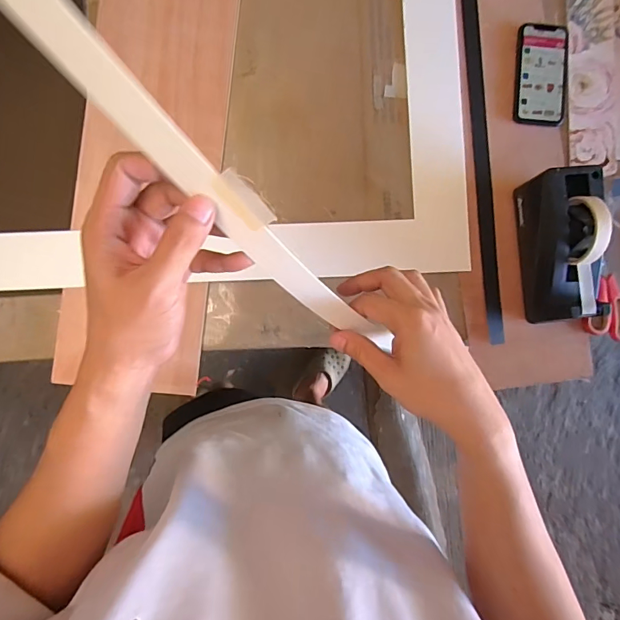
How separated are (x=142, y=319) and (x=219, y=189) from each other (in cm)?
8.6

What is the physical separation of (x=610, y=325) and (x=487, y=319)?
190 mm

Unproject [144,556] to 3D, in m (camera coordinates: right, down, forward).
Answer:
(-0.100, 0.149, 0.259)

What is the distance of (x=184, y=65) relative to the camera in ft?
2.04

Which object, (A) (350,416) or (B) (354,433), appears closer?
(B) (354,433)

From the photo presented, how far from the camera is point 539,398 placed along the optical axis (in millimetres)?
1417

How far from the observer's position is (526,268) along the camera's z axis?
615mm

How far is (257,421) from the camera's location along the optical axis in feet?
1.82

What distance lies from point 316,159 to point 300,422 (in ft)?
1.25

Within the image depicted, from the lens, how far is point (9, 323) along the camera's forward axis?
0.60m

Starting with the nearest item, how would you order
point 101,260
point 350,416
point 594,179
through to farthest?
point 101,260
point 594,179
point 350,416

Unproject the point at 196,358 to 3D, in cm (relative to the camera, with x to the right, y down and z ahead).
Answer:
(-16.2, 7.0, 61.2)

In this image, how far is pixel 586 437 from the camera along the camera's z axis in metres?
1.42

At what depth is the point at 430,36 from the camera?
643 millimetres

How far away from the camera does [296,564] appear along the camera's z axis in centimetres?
29.5

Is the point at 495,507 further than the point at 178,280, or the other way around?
the point at 495,507

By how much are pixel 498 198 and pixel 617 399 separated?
119.3cm

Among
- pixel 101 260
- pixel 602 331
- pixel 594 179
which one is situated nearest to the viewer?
pixel 101 260

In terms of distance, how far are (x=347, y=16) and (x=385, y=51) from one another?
7.6 centimetres

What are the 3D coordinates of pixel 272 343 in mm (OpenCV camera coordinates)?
(-55, 50, 630)

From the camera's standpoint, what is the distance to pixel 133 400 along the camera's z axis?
0.942ft

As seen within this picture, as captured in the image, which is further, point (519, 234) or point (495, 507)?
point (519, 234)

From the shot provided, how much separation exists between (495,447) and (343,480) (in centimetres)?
17.1
